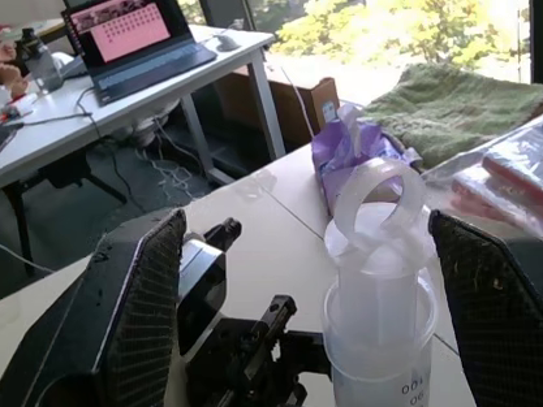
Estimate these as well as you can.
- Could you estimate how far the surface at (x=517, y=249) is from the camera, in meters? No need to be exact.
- About 0.08 m
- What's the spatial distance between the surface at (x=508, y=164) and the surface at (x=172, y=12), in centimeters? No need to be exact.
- About 124 cm
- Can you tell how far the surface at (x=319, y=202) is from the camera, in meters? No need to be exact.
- About 0.62 m
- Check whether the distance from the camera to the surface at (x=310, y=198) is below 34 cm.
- Nope
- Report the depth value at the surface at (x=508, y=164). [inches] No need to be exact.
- About 18 in
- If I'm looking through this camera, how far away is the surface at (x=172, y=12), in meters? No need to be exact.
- About 1.47 m
